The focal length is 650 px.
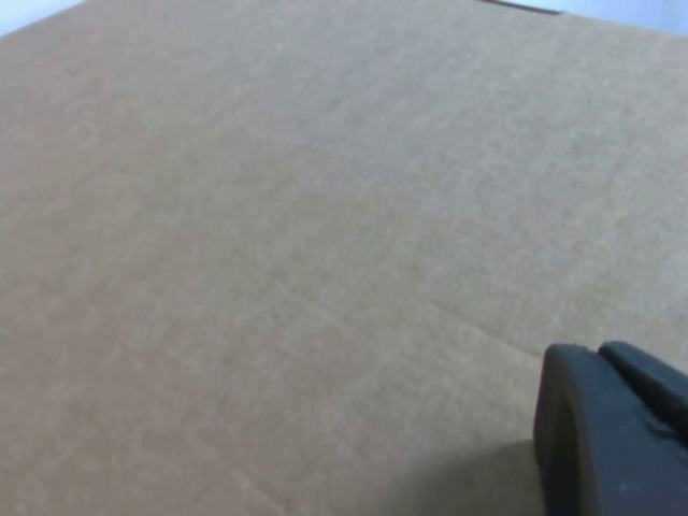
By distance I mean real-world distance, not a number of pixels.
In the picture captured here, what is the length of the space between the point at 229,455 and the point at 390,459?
38 millimetres

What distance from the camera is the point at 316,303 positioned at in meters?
0.186

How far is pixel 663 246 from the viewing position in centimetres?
18.9

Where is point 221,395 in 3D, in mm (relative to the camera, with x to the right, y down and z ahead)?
(-29, 33, 166)

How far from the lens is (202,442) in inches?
6.15

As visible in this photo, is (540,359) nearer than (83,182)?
Yes

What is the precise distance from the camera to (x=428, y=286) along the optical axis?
0.613 feet

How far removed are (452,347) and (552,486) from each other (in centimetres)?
6.5

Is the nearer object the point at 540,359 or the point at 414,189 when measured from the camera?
the point at 540,359

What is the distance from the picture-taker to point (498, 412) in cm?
15.6

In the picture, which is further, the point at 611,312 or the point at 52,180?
the point at 52,180

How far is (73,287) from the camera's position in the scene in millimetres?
198

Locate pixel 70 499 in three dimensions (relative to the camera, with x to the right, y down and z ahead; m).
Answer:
(-0.060, 0.052, 0.148)

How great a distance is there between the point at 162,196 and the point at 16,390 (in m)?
0.085

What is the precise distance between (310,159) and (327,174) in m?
0.012

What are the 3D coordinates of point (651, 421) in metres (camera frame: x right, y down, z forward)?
(0.043, 0.021, 0.089)

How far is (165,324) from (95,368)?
0.022 m

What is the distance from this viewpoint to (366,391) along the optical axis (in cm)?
16.3

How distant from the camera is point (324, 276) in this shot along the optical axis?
193mm

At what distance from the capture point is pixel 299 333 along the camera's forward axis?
179 mm
